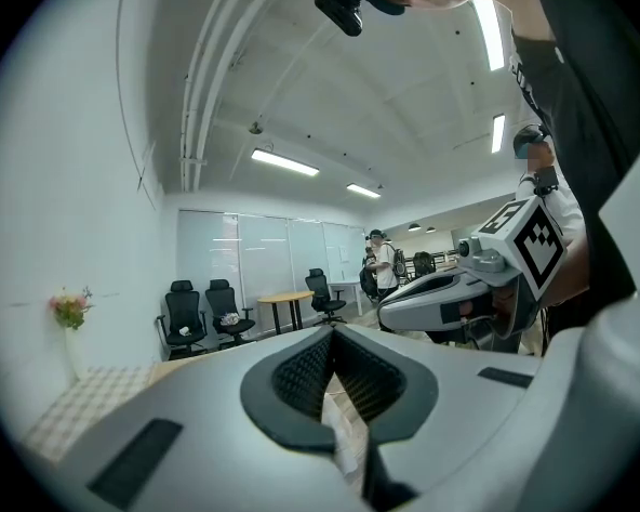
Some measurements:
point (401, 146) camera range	3.07 m
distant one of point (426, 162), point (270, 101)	point (426, 162)
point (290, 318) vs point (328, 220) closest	point (290, 318)
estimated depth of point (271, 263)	3.21 m
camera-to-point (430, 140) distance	2.76 m
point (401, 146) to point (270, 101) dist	2.94 m
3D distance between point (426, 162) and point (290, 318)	5.26 m
